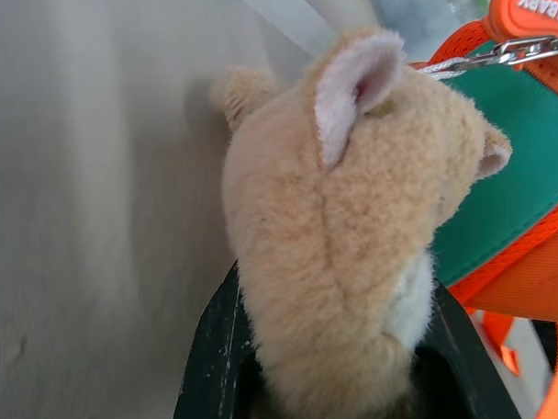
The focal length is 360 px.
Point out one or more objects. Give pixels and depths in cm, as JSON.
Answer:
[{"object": "tan plush toy", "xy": [340, 258], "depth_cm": 5.4}]

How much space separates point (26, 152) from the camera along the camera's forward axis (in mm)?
80

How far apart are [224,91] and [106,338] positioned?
0.086 meters

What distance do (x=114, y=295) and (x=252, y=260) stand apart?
0.137 ft

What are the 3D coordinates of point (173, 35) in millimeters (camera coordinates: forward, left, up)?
(130, 38, 62)

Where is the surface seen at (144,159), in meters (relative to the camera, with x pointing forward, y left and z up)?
(0.101, 0.038, 0.014)

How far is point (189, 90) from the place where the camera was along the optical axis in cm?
12.6

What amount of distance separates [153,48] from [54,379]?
10.0 cm

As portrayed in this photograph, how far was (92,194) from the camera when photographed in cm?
8.7

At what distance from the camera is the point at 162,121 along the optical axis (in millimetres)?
111

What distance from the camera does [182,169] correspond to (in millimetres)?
110

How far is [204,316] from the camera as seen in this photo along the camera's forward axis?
0.066m

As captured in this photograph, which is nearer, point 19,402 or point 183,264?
point 19,402

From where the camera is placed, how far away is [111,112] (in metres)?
0.099

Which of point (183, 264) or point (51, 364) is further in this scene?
point (183, 264)

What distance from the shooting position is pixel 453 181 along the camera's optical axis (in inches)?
2.37

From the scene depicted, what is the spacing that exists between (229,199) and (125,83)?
67mm
